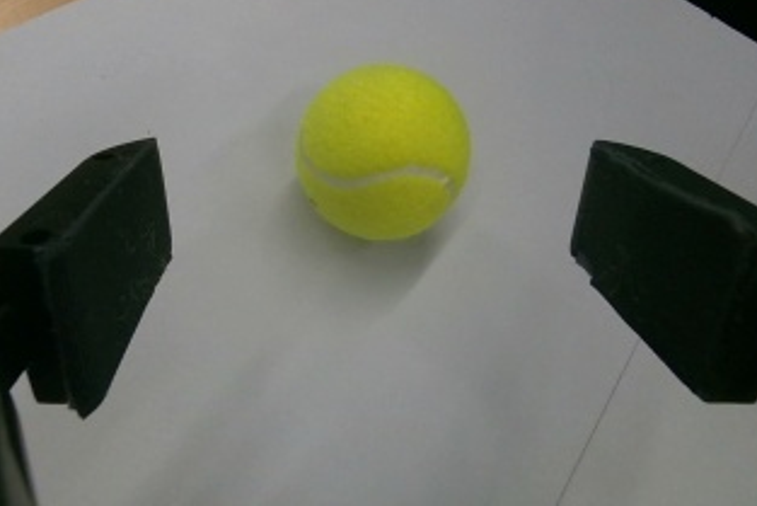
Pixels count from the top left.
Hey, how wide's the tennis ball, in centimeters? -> 6.1
